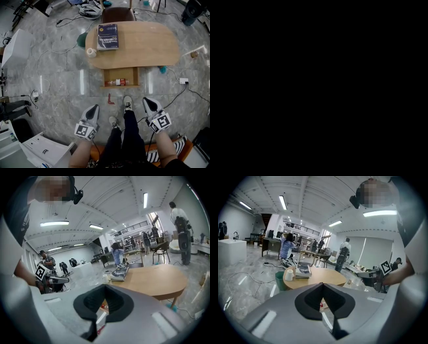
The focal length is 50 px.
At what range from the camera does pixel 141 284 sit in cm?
38.4

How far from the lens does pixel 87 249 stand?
4.82 metres

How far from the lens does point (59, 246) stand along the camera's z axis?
3.46 metres

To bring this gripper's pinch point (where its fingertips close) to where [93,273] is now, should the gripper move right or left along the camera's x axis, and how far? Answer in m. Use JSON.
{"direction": "left", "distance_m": 0.589}

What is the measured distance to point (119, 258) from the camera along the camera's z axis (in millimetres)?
1787

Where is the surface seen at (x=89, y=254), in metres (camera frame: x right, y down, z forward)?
(-1.627, -0.523, 4.848)

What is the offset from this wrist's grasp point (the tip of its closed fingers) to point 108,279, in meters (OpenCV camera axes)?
(0.045, 0.212, 0.518)

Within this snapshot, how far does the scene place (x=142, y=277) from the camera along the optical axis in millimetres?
456

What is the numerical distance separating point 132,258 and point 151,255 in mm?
1078

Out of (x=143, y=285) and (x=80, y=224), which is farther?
(x=80, y=224)

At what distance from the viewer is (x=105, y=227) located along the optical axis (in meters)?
3.87

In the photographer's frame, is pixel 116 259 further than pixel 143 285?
Yes

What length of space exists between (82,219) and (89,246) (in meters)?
3.02

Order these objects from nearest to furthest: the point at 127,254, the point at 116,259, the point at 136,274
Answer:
the point at 136,274, the point at 127,254, the point at 116,259

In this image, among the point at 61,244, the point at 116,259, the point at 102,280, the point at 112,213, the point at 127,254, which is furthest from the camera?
the point at 61,244

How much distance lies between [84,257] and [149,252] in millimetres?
5283

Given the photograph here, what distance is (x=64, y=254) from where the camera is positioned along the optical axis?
3.99m

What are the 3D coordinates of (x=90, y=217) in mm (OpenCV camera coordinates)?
(-797, -2314, 2189)

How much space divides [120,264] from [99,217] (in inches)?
114.80

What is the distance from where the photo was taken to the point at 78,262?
14.657ft

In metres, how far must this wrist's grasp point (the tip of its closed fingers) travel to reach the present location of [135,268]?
0.77

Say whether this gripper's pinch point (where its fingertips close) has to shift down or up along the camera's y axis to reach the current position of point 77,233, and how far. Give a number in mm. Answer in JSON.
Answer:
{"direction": "up", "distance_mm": 1909}

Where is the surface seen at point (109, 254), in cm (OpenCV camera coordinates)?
(23.2, -28.1, 249.9)

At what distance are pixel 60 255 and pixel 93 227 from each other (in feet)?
12.74

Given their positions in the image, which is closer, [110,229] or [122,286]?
[122,286]

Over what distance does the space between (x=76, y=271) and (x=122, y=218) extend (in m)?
4.89

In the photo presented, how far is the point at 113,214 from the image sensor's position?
245.1cm
